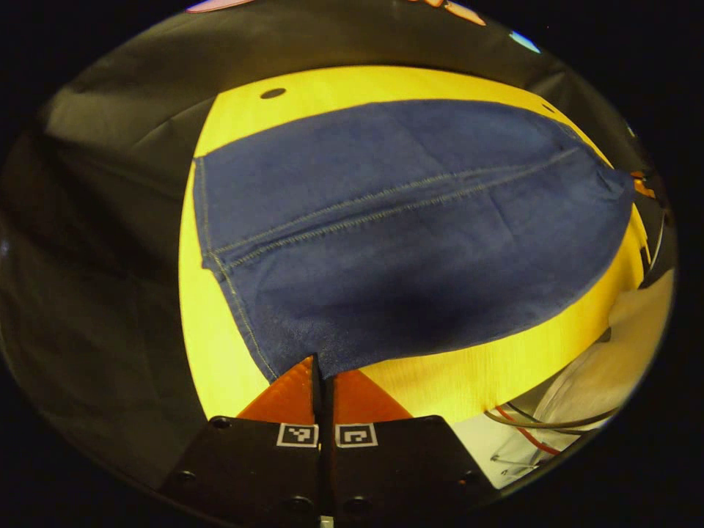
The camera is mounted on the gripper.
Operator: Work out how much farther the spot at (216, 169) lies from the camera than the jeans at (399, 227) does.
A: 56 mm
B: 37 mm
Robot: B
Operator: Could you tell me how far apart the spot at (408, 246) and the jeans at (399, 227) really are?
A: 21 mm
B: 38 mm
Robot: A
Operator: From the camera's point of view, how much farther is the yellow table at (267, 110) than the spot at (214, 263)?
A: 57 mm
B: 95 mm
C: 160 mm
D: 34 mm
Robot: B
Operator: What's the depth to the spot at (309, 119)?
A: 536 mm
B: 257 mm
C: 1119 mm
Robot: B
Operator: If I'm looking through this camera, how far away is the spot at (392, 251)?
A: 192 mm
B: 380 mm
C: 97 mm
D: 49 mm
Robot: A
